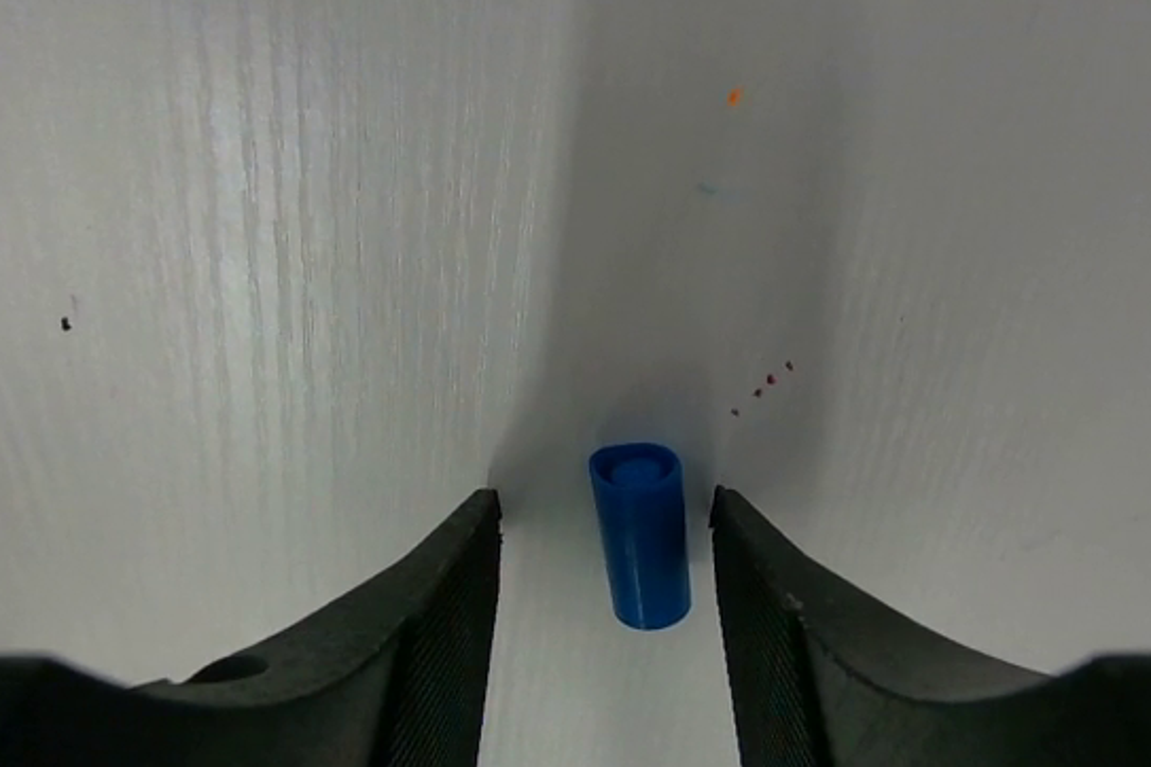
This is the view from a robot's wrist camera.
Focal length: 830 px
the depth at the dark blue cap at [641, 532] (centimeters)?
approximately 14.2cm
